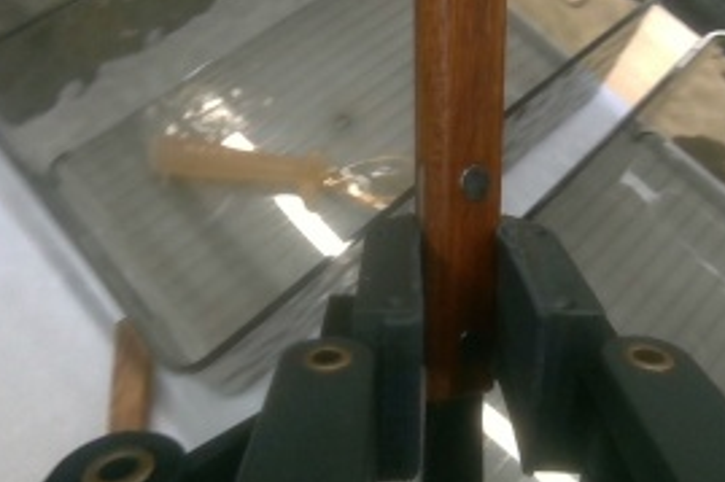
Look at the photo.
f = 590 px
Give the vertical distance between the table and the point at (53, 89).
4.0 cm
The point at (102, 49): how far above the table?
4.4 cm
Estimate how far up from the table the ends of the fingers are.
15.9 cm
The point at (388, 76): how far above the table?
0.0 cm
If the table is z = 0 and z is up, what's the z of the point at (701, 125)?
2.3 cm
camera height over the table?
26.4 cm
